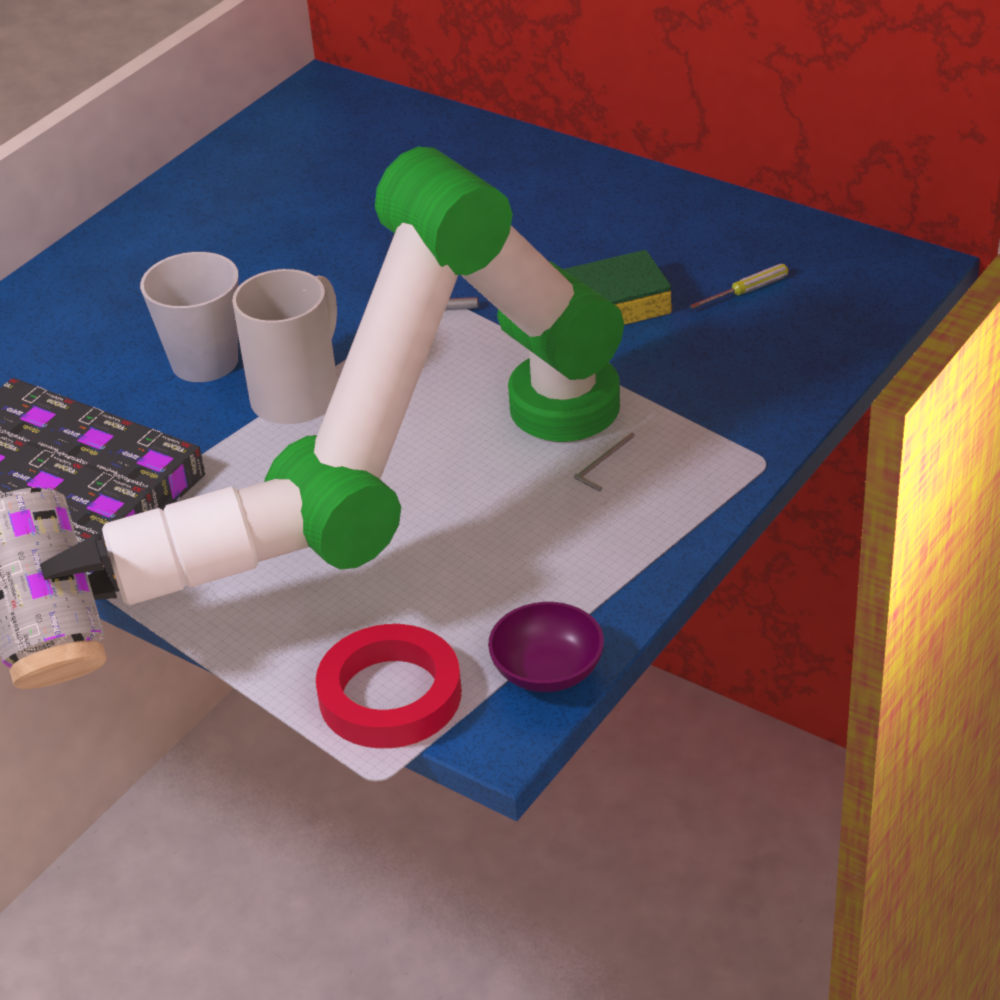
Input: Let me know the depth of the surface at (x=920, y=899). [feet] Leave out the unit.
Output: 4.9
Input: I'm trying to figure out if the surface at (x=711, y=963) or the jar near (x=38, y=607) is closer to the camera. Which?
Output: jar near (x=38, y=607)
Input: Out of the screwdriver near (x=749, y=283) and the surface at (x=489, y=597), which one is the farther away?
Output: screwdriver near (x=749, y=283)
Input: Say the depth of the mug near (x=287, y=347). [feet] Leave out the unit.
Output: 6.1
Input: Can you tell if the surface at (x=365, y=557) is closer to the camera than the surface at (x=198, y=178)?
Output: yes
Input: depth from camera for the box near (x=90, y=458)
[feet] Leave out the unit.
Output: 6.0
